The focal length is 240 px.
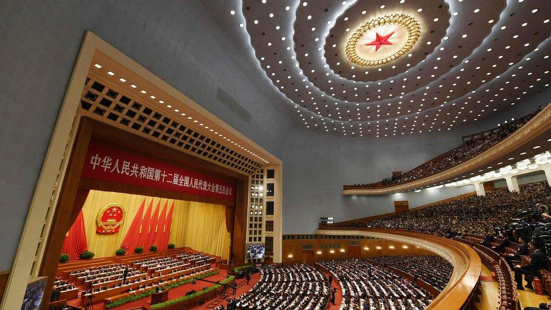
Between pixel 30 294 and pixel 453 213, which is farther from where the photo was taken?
pixel 453 213

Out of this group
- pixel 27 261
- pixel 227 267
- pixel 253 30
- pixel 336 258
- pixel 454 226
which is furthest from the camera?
pixel 336 258

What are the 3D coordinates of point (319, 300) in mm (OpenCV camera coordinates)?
(1862, 6095, 10000)

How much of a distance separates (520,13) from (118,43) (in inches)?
607

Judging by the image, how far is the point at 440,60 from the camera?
1267 centimetres

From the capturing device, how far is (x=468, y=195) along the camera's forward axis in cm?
2217

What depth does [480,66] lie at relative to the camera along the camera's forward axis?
1313 centimetres

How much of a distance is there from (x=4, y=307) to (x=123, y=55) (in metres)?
6.92

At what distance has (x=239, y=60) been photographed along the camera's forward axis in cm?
1263

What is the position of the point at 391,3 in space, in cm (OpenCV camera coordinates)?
(466, -610, 955)

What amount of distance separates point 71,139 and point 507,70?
21813 millimetres

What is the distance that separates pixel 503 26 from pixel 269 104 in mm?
12532

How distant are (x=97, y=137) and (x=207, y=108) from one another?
4.68 meters

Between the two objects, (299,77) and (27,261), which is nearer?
(27,261)

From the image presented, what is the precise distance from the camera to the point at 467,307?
2.29 m

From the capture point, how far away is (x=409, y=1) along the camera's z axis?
31.0 ft

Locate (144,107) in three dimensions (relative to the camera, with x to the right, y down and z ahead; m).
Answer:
(-5.63, -2.06, 10.22)

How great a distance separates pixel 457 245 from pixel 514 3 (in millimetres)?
9686

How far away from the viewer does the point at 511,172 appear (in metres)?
16.9

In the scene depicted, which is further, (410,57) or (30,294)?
(410,57)

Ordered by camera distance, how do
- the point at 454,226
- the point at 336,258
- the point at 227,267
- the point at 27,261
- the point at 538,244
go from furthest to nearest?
1. the point at 336,258
2. the point at 227,267
3. the point at 454,226
4. the point at 27,261
5. the point at 538,244

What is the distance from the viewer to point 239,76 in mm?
13359

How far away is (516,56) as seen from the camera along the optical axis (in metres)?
12.2
